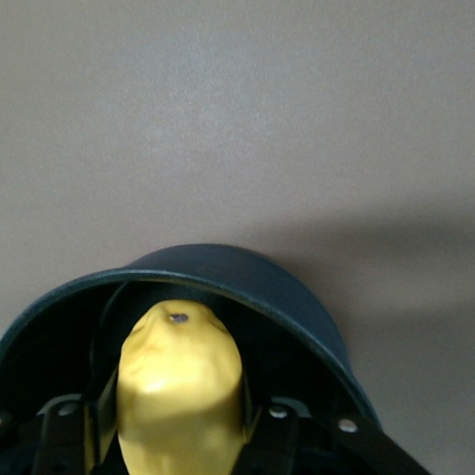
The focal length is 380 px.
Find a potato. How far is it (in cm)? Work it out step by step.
Position in the image: (179, 381)
Endpoints: (117, 387), (241, 387)
Size in the image = 241 - 117 = 124 px
True size ≈ 4.3 cm
Distance from the camera = focal length · true size / size in the image = 380 · 4.3 / 124 = 13.2 cm
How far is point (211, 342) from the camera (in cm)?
13.6
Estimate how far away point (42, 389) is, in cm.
18.8
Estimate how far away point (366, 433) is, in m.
0.103
